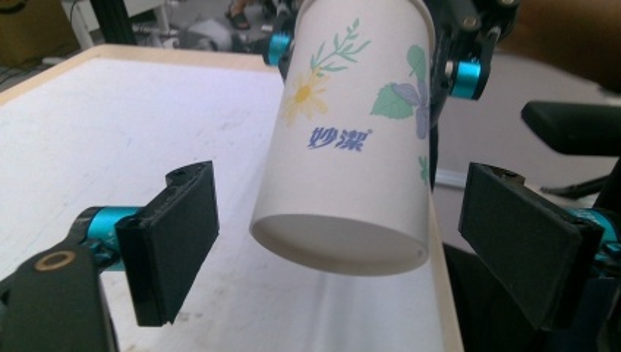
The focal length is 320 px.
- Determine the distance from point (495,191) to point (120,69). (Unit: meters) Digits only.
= 0.560
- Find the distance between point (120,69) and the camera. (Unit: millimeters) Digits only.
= 493
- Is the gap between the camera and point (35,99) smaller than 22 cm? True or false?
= False
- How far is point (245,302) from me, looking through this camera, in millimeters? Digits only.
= 209
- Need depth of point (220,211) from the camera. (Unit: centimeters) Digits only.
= 26.9
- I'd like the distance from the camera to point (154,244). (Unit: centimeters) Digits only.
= 6.8
